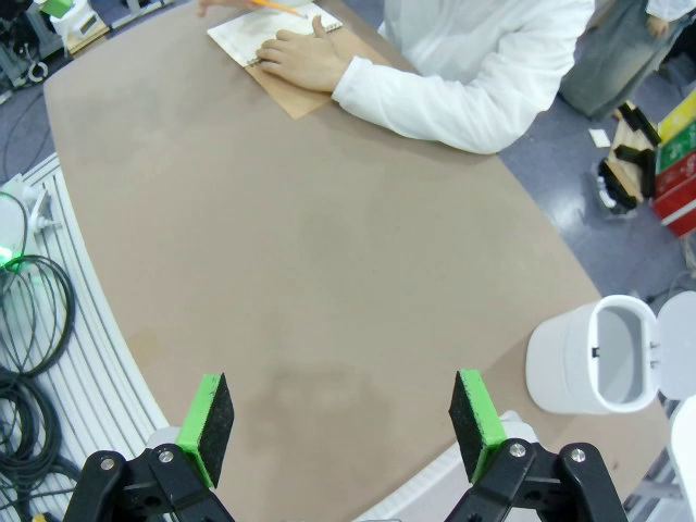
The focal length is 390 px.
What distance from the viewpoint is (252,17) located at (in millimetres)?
618

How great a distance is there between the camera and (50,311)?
56.1 centimetres

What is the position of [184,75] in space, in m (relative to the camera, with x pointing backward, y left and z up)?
(-0.568, 0.273, 0.327)

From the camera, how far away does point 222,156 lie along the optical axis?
52.6 cm

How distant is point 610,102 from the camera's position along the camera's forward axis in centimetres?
172.3

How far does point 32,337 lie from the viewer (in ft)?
1.77

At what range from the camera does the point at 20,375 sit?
0.50 metres

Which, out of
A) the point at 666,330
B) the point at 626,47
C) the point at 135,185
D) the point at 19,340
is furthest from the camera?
the point at 626,47

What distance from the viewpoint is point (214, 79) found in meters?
0.57

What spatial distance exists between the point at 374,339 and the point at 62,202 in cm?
64.3

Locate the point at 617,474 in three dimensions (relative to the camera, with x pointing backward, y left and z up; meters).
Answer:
(-0.441, -0.409, -0.310)

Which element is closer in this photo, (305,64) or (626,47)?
(305,64)

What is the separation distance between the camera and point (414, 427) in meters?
0.45

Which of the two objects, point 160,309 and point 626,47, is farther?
point 626,47

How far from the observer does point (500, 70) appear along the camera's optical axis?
1.603ft

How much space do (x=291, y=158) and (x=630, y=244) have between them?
1.91 m

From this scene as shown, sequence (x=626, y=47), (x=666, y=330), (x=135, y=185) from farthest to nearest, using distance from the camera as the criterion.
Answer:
1. (x=626, y=47)
2. (x=135, y=185)
3. (x=666, y=330)

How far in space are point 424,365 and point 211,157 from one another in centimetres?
40.4

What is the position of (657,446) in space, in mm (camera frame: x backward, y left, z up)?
(-458, -511, -290)

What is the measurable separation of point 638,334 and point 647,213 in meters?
1.93

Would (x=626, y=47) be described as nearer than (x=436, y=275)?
No

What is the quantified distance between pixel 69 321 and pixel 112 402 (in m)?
0.16

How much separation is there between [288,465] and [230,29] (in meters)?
0.70
